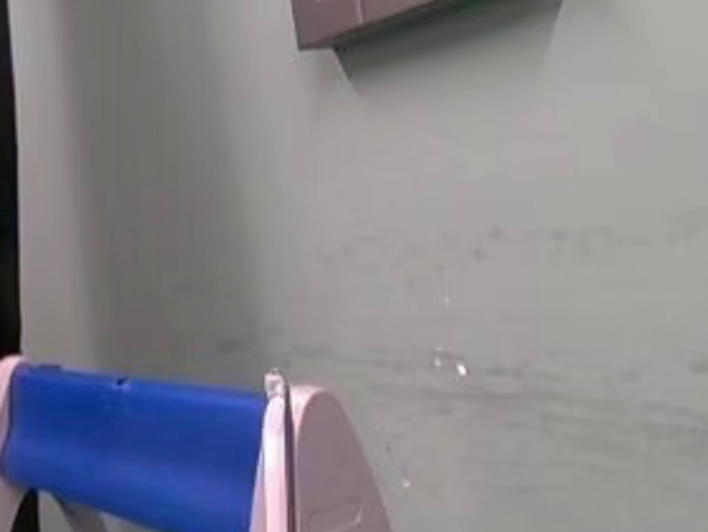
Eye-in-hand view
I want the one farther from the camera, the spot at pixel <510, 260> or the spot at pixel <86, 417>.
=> the spot at pixel <510, 260>
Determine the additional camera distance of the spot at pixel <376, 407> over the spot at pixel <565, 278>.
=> approximately 6.8 in
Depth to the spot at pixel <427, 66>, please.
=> approximately 32.8 in
